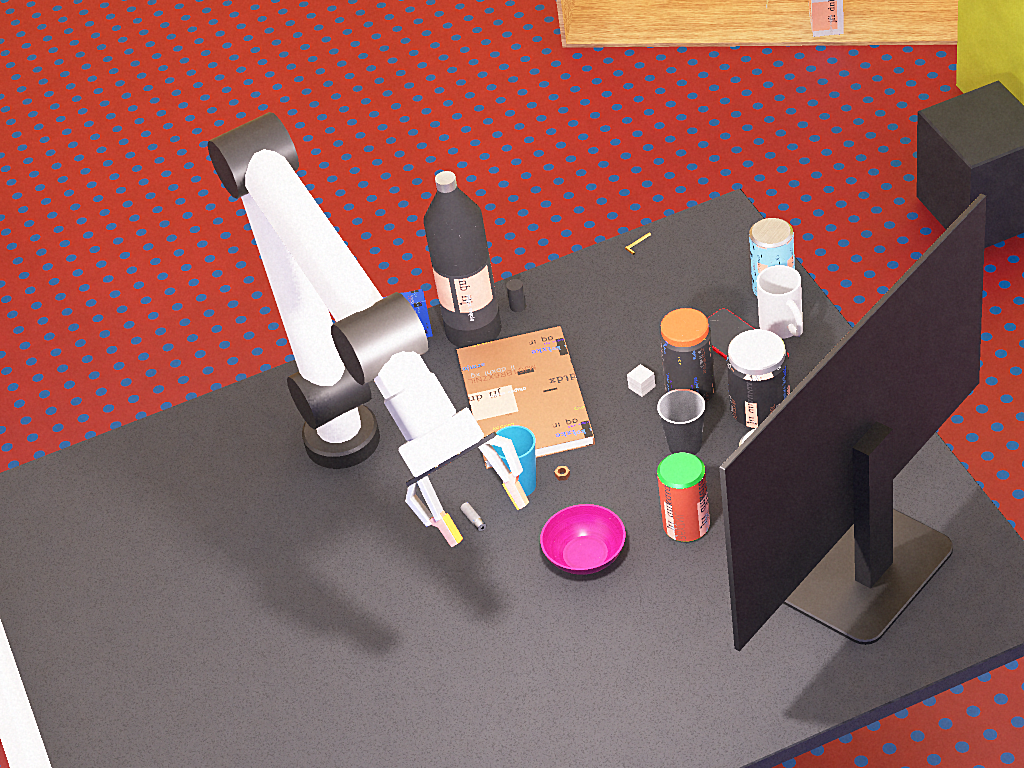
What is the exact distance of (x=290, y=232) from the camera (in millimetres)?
2974

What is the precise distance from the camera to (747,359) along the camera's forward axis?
10.691 ft

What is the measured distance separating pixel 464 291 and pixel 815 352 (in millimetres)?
535

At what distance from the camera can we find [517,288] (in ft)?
11.593

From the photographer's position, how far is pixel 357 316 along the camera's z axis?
286.4cm

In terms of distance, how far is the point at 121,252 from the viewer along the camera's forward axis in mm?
4818

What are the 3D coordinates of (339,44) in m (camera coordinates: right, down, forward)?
(-0.395, -0.778, 5.230)

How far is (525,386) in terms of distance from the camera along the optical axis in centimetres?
342.5

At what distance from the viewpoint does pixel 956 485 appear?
10.546 ft

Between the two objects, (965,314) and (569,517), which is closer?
(965,314)

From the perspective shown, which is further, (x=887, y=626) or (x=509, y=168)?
(x=509, y=168)

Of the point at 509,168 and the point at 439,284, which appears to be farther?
the point at 509,168

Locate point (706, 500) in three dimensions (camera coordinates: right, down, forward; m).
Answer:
(0.270, 0.162, 3.167)

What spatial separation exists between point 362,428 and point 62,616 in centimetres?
51.3

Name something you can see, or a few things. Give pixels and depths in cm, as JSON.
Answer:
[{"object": "cup", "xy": [682, 420], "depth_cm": 332.6}, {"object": "cube", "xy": [641, 380], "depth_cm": 339.1}]

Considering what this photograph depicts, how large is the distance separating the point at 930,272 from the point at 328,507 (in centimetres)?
96.7

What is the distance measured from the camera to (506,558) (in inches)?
126.82

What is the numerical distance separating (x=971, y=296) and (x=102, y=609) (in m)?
1.288
